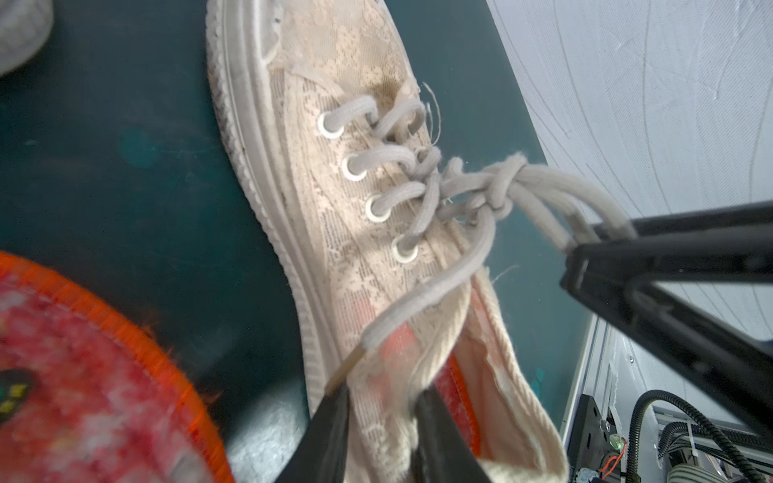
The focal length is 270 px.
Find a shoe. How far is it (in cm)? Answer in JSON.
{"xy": [334, 155], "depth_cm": 10.6}
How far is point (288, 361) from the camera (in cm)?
12.2
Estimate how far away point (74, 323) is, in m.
0.082
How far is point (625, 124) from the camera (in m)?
0.336
